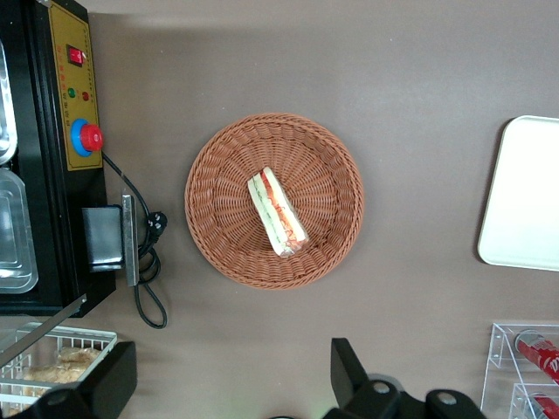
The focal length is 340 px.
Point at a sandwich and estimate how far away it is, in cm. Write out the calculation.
Location: (277, 212)
Endpoints: (254, 175), (295, 250)
Apparent size = sqrt((295 - 254)^2 + (250 - 175)^2) = 85 px
True size ≈ 14.6 cm
Depth = focal length * true size / apparent size = 340 * 14.6 / 85 = 58.4 cm
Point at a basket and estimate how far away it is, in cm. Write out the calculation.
Location: (218, 175)
Endpoints: (184, 201), (363, 201)
Apparent size = 363 - 184 = 179 px
True size ≈ 29.5 cm
Depth = focal length * true size / apparent size = 340 * 29.5 / 179 = 56.0 cm
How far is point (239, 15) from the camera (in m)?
0.56
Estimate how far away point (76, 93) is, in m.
0.51
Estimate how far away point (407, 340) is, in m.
0.64
